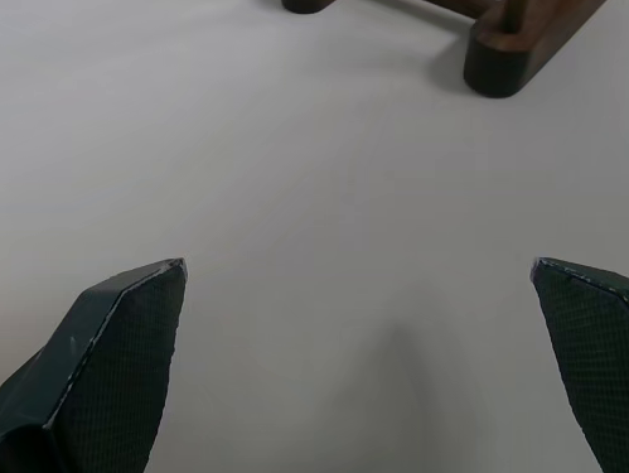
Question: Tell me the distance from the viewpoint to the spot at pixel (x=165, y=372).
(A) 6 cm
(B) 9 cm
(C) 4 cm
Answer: B

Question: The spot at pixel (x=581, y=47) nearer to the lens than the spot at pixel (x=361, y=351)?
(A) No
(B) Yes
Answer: A

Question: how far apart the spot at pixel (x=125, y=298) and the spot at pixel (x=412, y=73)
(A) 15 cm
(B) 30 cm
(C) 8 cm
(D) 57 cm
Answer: A

